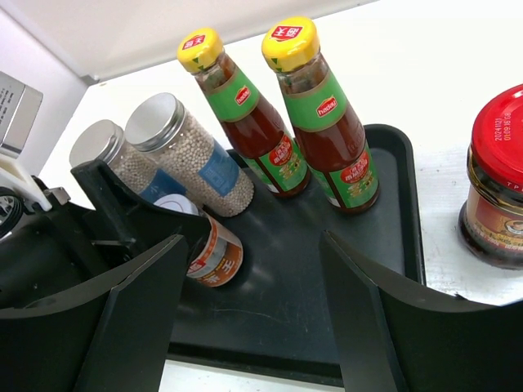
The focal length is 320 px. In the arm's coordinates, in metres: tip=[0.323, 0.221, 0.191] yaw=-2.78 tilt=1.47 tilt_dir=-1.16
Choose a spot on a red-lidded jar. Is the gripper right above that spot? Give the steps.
Red-lidded jar: at (498, 180)
Going straight down, the gripper lands at: (343, 318)
Gap right in the picture ≈ 0.114 m
Gap up in the picture ≈ 0.026 m
Picture right, in the arm's axes = (cos(yaw), sin(yaw)) = (cos(-2.78), sin(-2.78)) = (-0.935, -0.354)
Picture up, in the arm's axes = (-sin(yaw), cos(yaw)) = (0.354, -0.935)
Move = gap right × picture right + gap up × picture up = 0.114 × (-0.935, -0.354) + 0.026 × (0.354, -0.935) = (-0.097, -0.065) m
Goal = tip + move = (0.323, 0.221) + (-0.097, -0.065) = (0.226, 0.156) m
Distance to move = √((-0.097)² + (-0.065)²) = 0.117 m
Lined up (within 0.02 m)? 0.117 ≥ 0.02, so no
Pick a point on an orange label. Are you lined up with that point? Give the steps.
Orange label: at (215, 251)
Going straight down, the gripper lands at: (343, 318)
Gap right in the picture ≈ -0.094 m
Gap up in the picture ≈ 0.057 m
Picture right, in the arm's axes = (cos(yaw), sin(yaw)) = (cos(-2.78), sin(-2.78)) = (-0.935, -0.354)
Picture up, in the arm's axes = (-sin(yaw), cos(yaw)) = (0.354, -0.935)
Move = gap right × picture right + gap up × picture up = -0.094 × (-0.935, -0.354) + 0.057 × (0.354, -0.935) = (0.108, -0.020) m
Goal = tip + move = (0.323, 0.221) + (0.108, -0.020) = (0.431, 0.201) m
Distance to move = √(0.108² + (-0.020)²) = 0.110 m
Lined up (within 0.02 m)? 0.110 ≥ 0.02, so no
